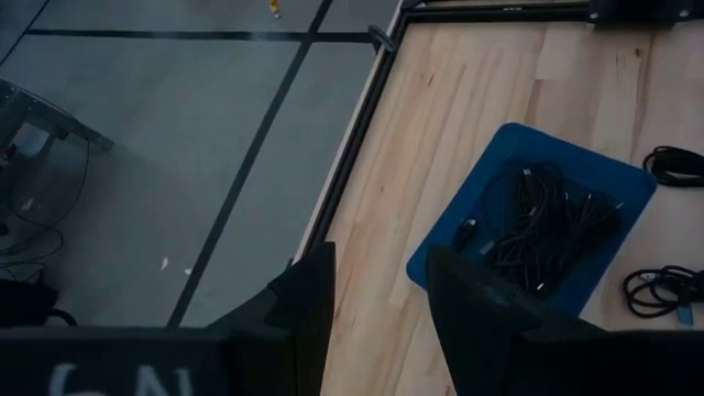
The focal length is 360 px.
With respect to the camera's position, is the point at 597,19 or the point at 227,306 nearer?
the point at 597,19

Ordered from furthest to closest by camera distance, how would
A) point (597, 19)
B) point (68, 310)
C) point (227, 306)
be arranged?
point (68, 310)
point (227, 306)
point (597, 19)

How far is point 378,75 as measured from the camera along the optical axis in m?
0.674

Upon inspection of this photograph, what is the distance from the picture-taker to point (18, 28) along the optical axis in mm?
3736

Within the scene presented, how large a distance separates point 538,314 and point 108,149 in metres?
2.976

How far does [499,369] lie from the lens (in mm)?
66

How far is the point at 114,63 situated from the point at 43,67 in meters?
1.008

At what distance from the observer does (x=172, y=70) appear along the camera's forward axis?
8.382ft

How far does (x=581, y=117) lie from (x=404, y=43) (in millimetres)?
347

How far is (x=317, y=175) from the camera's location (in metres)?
1.742

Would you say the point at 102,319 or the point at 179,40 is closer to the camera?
the point at 102,319

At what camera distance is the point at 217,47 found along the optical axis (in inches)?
98.07

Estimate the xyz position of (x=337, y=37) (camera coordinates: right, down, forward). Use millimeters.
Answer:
(-102, -960, 2083)

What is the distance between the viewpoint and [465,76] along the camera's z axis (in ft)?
2.018

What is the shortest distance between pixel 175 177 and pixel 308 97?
925 millimetres

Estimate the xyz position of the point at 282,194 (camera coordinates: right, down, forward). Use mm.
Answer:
(-360, -36, 1775)

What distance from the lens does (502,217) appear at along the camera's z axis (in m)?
0.494
